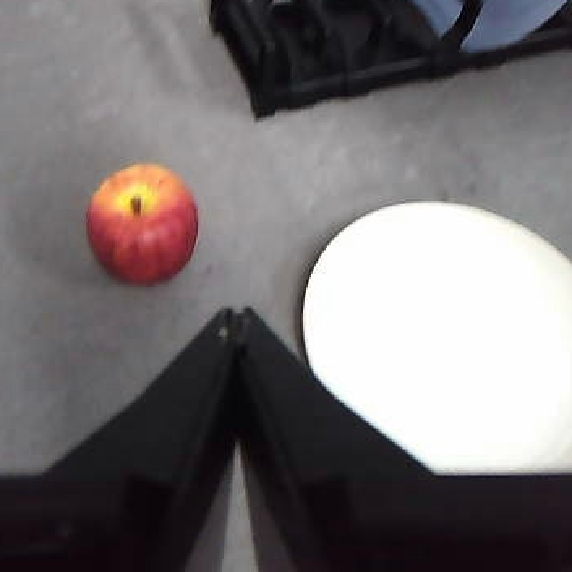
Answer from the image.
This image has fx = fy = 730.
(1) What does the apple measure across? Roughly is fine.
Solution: roughly 0.07 meters
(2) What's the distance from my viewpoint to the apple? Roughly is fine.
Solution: roughly 0.45 meters
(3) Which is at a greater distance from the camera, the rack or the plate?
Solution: the rack
